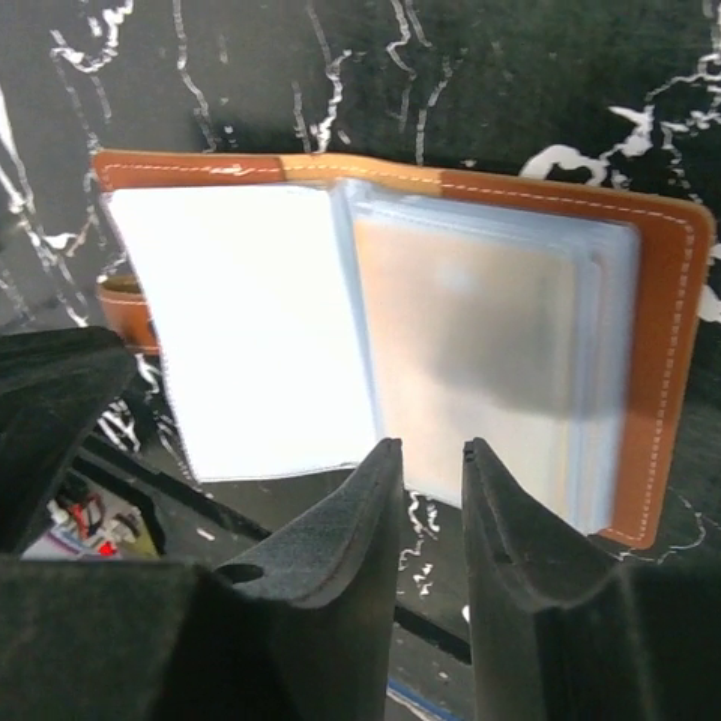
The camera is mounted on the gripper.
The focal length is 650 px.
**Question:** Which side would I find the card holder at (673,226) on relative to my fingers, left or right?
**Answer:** Right, as far as I can tell.

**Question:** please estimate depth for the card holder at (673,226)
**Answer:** 12.2 cm, roughly.

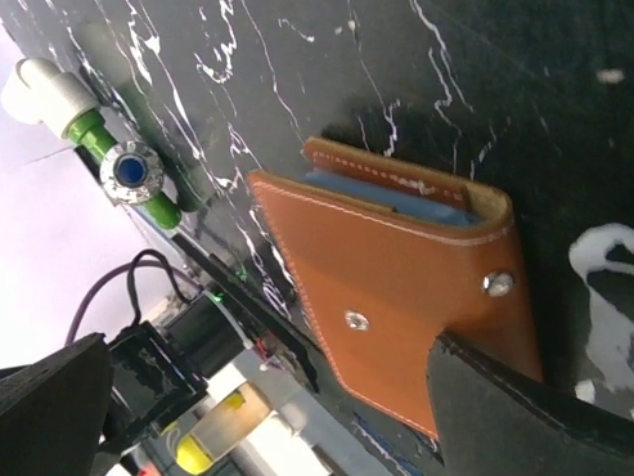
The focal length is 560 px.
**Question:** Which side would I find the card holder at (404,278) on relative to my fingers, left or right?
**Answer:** Right, as far as I can tell.

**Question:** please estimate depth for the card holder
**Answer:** 13.5 cm, roughly.

